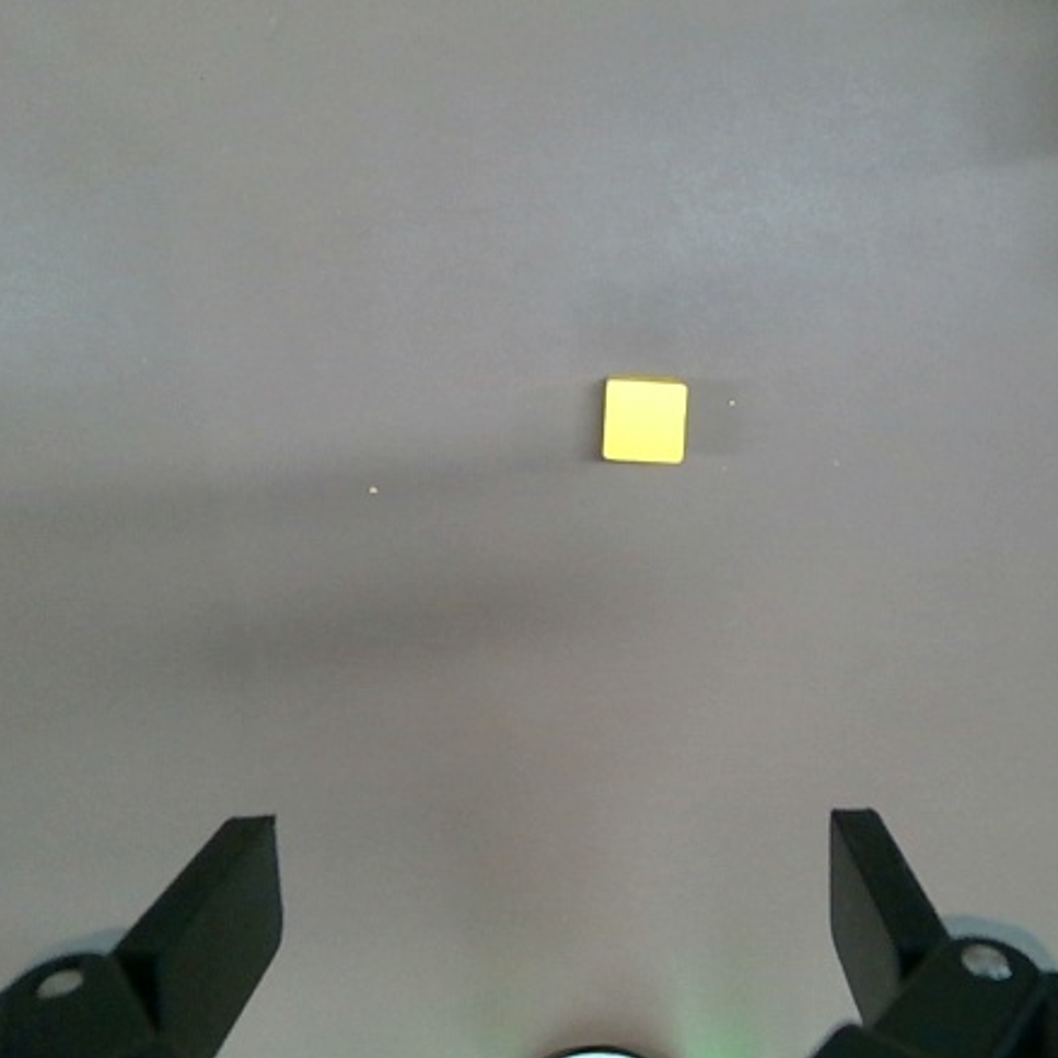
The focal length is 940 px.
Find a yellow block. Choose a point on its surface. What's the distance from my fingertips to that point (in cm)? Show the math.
Where the fingertips would meet: pixel (555, 829), depth ≈ 16.4 cm
Yellow block: pixel (646, 407), depth ≈ 57.6 cm
Forward = object depth - fingertip depth = 57.6 - 16.4 = 41.2 cm
Right of the fingertips ≈ 2.9 cm
Down from the fingertips ≈ -11.0 cm
Straight-line distance = sqrt(forward^2 + right^2 + down^2) = sqrt(41.2^2 + 2.9^2 + (-11.0)^2) = 42.7 cm
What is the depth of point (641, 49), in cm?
57.9
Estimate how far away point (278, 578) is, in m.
0.65
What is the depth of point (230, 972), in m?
0.13
